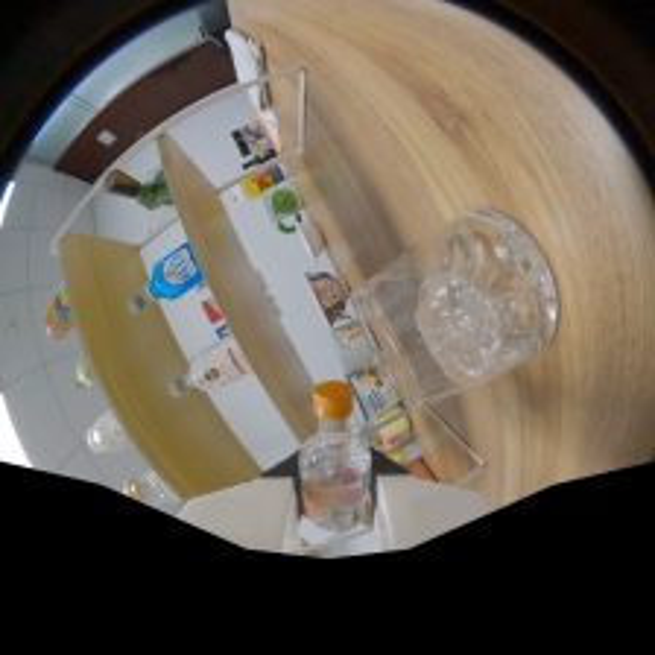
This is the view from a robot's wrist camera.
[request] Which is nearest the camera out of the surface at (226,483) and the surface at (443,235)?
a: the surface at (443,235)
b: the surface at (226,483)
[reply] a
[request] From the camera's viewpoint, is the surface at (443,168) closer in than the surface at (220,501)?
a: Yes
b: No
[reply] b
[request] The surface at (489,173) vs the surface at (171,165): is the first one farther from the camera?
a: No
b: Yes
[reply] a
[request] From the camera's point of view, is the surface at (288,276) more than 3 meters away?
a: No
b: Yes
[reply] a
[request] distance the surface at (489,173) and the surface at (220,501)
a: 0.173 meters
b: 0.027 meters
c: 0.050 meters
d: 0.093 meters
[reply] a
